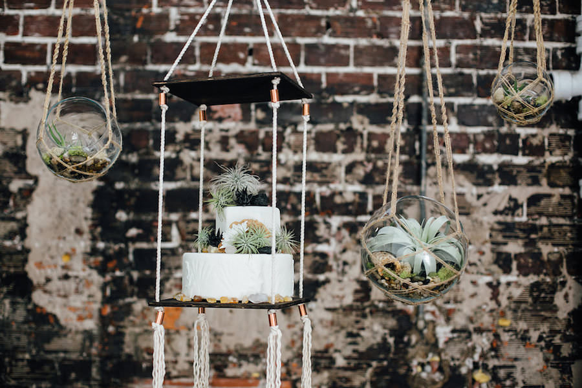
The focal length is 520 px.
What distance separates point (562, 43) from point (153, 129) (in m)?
1.30

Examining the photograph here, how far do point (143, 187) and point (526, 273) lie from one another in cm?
120

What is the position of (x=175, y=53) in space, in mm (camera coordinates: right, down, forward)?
(-358, -434, 1610)

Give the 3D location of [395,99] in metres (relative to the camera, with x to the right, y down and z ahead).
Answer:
(0.22, -0.19, 1.08)

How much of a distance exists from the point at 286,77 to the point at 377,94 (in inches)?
25.6

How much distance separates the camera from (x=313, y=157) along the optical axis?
159 centimetres

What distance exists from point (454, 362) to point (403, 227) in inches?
29.0

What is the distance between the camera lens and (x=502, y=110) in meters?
1.30

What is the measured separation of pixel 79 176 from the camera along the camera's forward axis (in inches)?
47.0

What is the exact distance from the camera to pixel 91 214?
5.23ft

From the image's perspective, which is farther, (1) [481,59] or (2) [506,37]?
(1) [481,59]

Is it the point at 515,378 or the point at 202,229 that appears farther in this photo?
the point at 515,378

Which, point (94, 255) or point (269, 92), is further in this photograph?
point (94, 255)

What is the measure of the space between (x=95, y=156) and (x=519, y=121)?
3.36 feet

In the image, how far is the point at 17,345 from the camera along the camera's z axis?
157 cm

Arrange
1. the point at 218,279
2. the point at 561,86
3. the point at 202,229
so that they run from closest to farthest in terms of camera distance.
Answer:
the point at 218,279 → the point at 202,229 → the point at 561,86

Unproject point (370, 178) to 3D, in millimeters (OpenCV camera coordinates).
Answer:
(244, -49, 1590)

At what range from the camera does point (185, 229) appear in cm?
158

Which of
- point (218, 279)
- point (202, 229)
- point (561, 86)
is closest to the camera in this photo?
point (218, 279)

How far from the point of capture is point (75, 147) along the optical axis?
3.85 ft

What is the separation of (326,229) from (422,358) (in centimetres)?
48

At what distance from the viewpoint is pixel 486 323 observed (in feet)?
5.11

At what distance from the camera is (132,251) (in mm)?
1583
